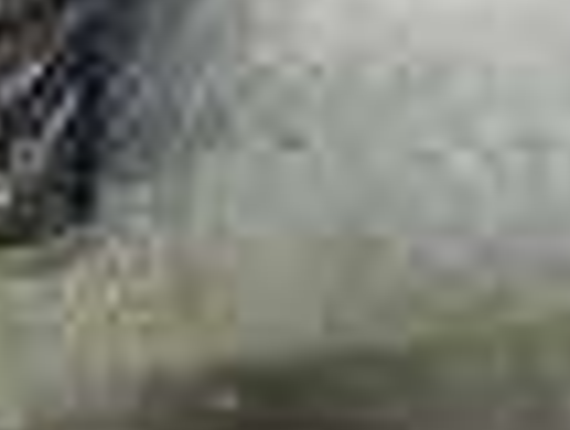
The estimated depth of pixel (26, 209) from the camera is 60 cm.
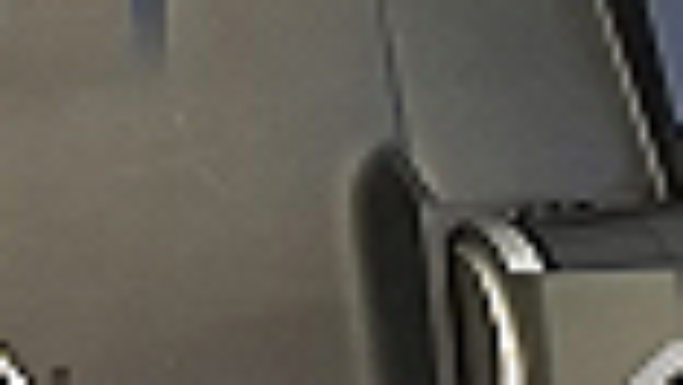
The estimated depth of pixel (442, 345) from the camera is 39 cm.
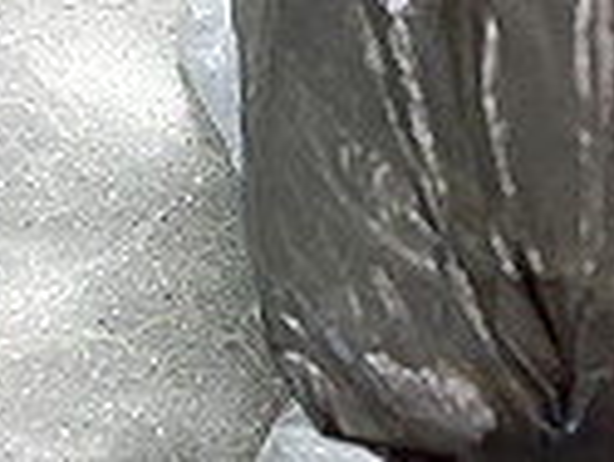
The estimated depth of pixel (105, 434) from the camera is 26 cm.
